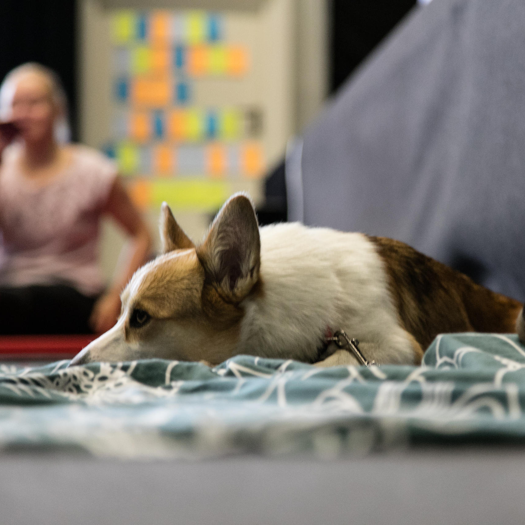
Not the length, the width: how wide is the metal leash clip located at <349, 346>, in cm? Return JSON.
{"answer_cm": 1.3}
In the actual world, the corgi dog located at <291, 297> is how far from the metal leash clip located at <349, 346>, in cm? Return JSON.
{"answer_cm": 8.5}
